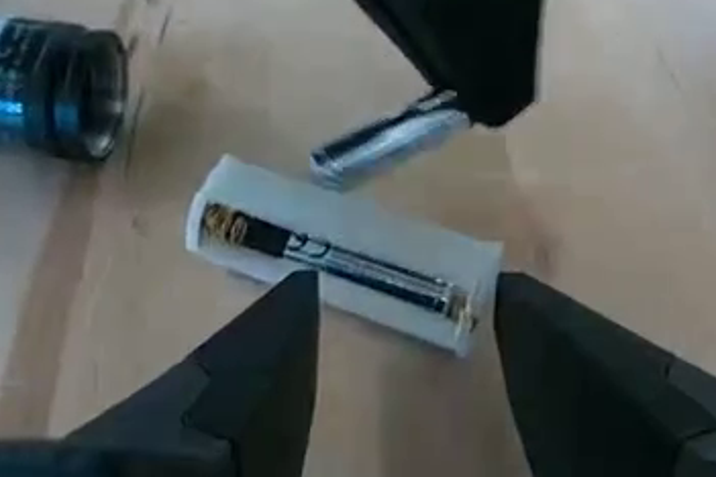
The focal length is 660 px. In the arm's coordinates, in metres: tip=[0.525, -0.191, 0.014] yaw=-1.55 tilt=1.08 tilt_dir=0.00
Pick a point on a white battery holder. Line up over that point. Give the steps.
White battery holder: pixel (337, 261)
Where the gripper would land: (408, 295)
Offset right in the picture ~ -0.012 m
Offset up in the picture ~ 0.004 m
Picture right, in the arm's axes = (cos(yaw), sin(yaw)) = (cos(-1.55), sin(-1.55)) = (0.021, -1.000)
Picture up, in the arm's axes = (-sin(yaw), cos(yaw)) = (1.000, 0.021)
Move = offset right * picture right + offset up * picture up = -0.012 * (0.021, -1.000) + 0.004 * (1.000, 0.021) = (0.004, 0.012) m
New position = tip + move = (0.525, -0.191) + (0.004, 0.012) = (0.529, -0.179) m
Length of the move = sqrt(0.004**2 + 0.012**2) = 0.013 m
Already lined up (within 0.02 m)? 0.013 < 0.02, so yes
